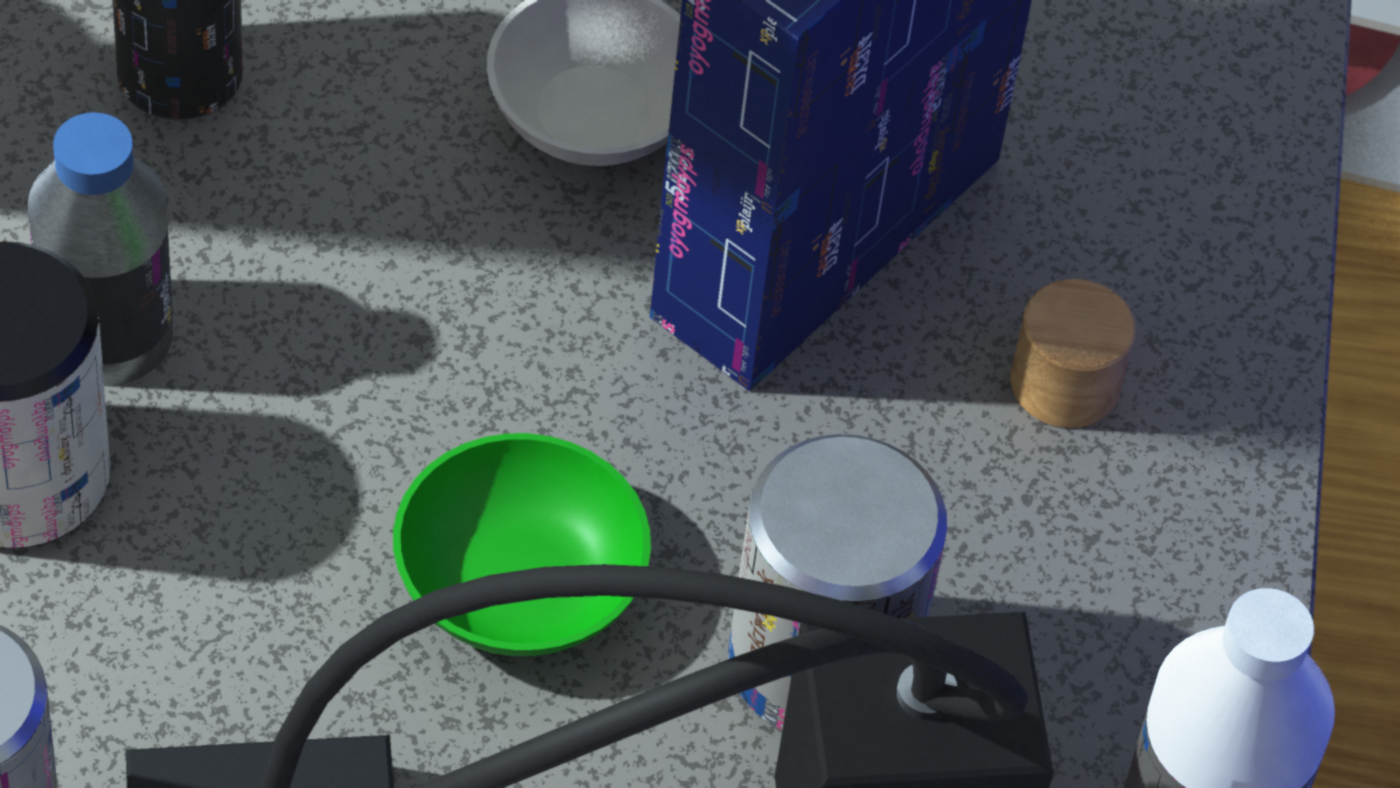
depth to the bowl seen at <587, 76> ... 1.8 meters
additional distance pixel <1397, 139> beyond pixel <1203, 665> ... 1.4 meters
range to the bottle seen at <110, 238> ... 1.7 meters
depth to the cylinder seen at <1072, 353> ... 1.7 meters
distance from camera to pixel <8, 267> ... 1.6 meters
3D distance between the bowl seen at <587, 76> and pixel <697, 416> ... 0.2 meters
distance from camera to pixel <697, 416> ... 1.8 meters
